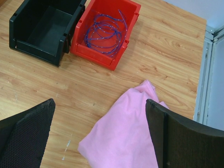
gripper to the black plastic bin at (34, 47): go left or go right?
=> left
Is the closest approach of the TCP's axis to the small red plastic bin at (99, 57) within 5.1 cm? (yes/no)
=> no
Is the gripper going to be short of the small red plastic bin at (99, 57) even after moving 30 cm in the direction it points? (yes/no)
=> no
